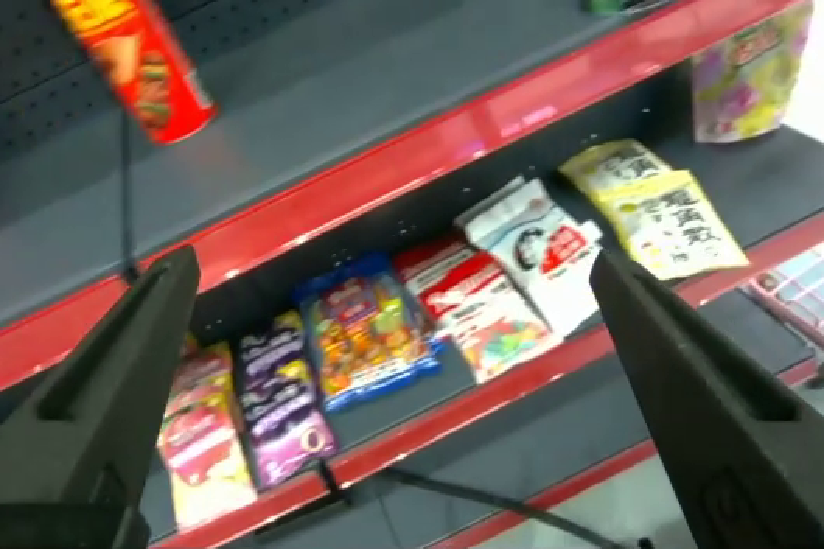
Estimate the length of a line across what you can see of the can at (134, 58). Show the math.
Real size: about 6.8 cm
Opposite edges: (106, 79), (170, 32)
Apparent size = sqrt((170 - 106)^2 + (79 - 32)^2) = 79 px
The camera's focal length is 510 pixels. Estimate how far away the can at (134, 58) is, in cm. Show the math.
Depth = focal length * real size / apparent size = 510 * 6.8 / 79 = 43.9 cm
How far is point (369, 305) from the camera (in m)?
0.78
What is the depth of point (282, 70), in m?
0.51
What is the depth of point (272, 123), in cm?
44.5
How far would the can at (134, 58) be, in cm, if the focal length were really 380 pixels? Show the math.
Depth = focal length * real size / apparent size = 380 * 6.8 / 79 = 32.7 cm
